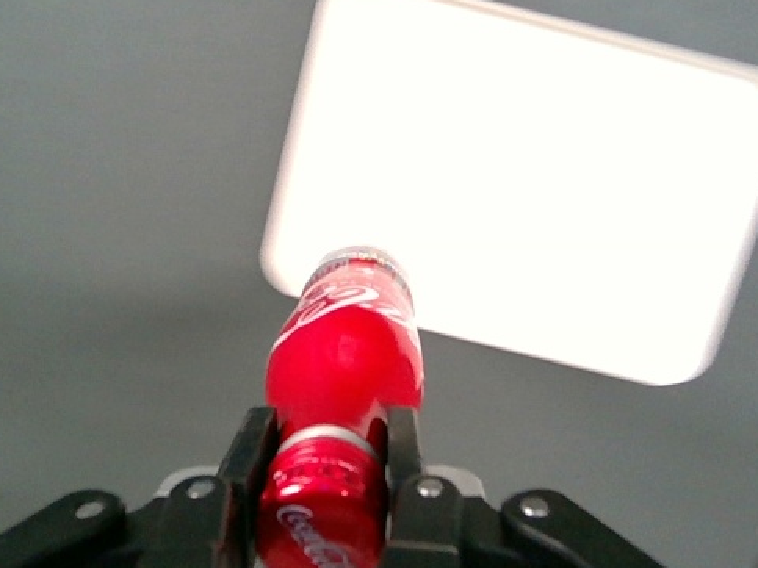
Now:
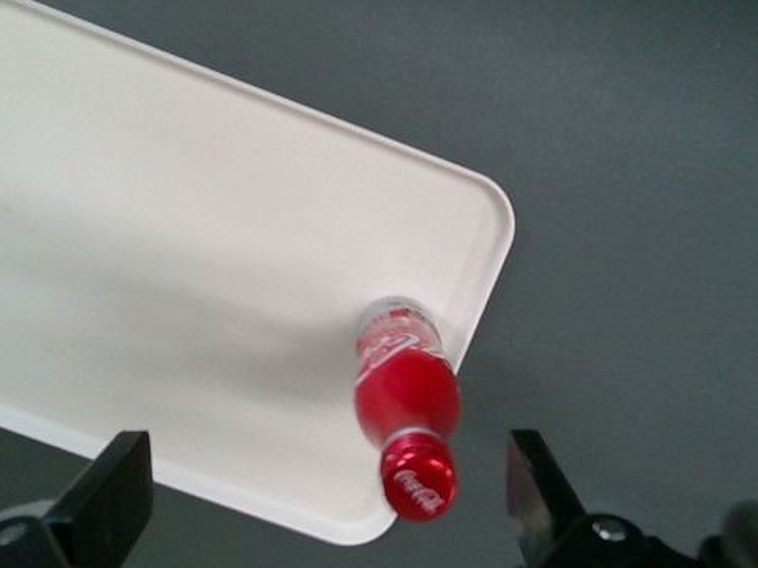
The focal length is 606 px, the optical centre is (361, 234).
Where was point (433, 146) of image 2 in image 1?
[731, 51]
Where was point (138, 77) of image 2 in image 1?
[501, 31]
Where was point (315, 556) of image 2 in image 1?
[658, 392]
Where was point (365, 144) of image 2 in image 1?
[679, 58]
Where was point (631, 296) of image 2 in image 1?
out of view
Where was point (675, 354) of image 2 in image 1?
out of view
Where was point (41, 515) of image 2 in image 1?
on the gripper
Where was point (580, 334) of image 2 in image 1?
out of view
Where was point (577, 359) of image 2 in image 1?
out of view
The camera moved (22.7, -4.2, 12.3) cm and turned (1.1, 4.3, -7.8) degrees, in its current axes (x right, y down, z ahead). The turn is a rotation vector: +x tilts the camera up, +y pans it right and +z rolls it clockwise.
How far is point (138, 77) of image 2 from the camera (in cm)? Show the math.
Match in image 1: (501, 31)
Lens distortion: small
With the camera's turn undone = (501, 31) rotated by (-1.1, -4.3, 7.8) degrees = (478, 64)
Shift in x = 478 − 138 = 340 px
Pixels from centre = 478 − 361 = 117 px
Depth = (focal length × move right − pixels from centre × move ahead) ÷ shift = (606 × 22.7 − 117 × 12.3) ÷ 340 = (13756.2 − 1439.1) ÷ 340 = 12317.1 ÷ 340 = 36.2 cm
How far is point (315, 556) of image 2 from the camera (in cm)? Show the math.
Match in image 1: (658, 392)
Lens distortion: small
With the camera's turn undone = (658, 392) rotated by (-1.1, -4.3, 7.8) degrees = (581, 434)
Shift in x = 581 − 315 = 266 px
Pixels from centre = 581 − 361 = 220 px
Depth = (focal length × move right − pixels from centre × move ahead) ÷ shift = (606 × 22.7 − 220 × 12.3) ÷ 266 = (13756.2 − 2706) ÷ 266 = 11050.2 ÷ 266 = 41.5 cm
